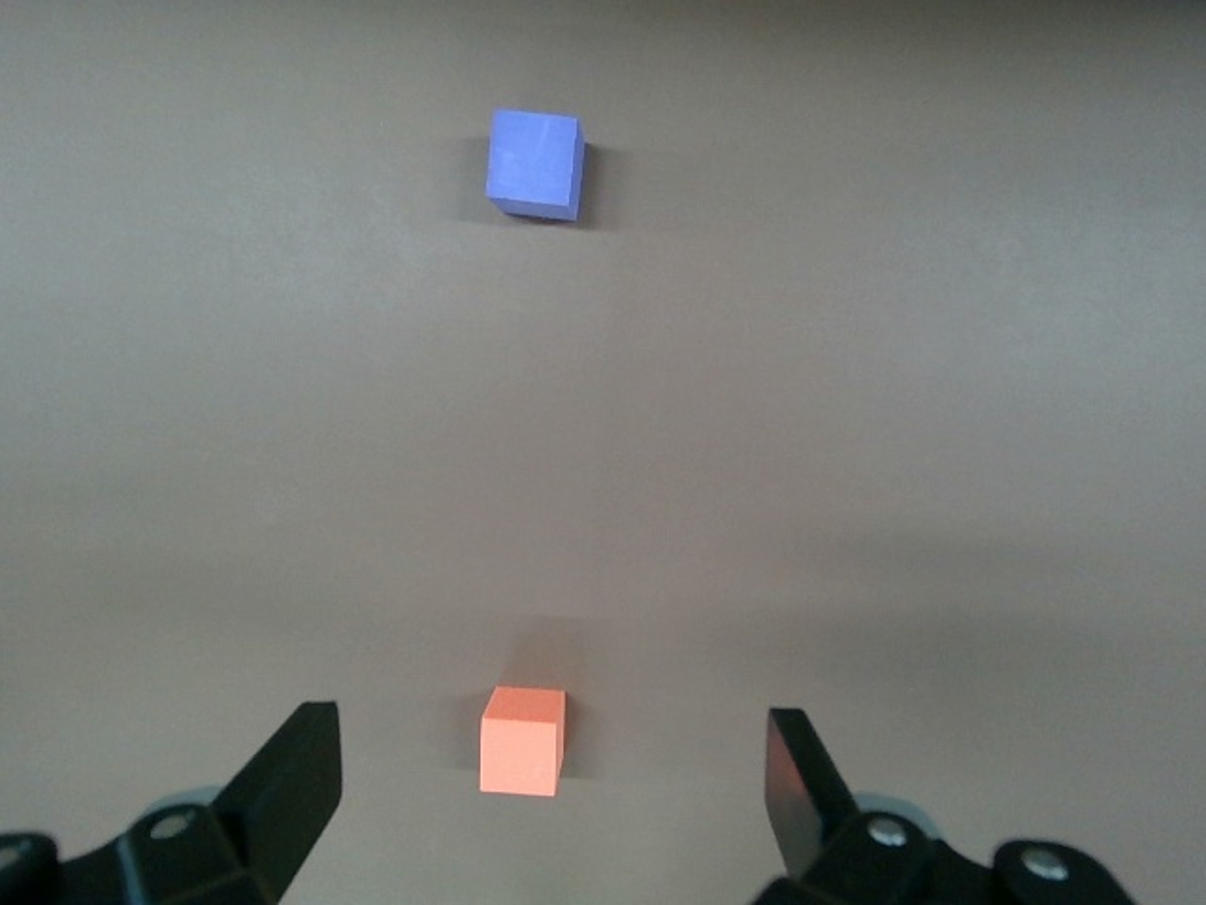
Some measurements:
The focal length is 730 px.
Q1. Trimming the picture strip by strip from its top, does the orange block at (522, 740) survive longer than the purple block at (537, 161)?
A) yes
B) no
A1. A

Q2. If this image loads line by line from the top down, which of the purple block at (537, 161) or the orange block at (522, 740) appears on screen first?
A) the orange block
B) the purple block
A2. B

